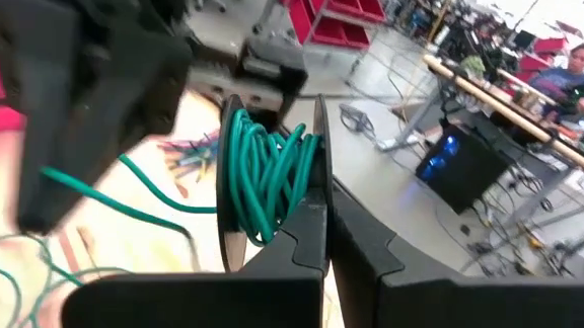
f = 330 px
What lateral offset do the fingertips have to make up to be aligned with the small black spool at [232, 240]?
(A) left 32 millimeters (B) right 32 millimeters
A
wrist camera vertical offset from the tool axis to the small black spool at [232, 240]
down 13 millimeters
